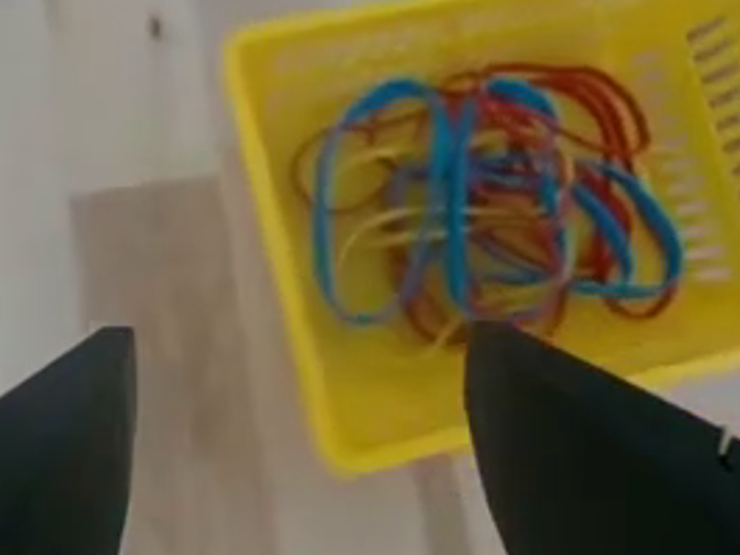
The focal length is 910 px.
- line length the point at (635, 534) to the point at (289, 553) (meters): 0.209
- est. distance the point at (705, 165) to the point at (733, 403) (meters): 0.080
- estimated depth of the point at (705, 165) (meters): 0.287
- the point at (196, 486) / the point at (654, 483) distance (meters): 0.211
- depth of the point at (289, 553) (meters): 0.272
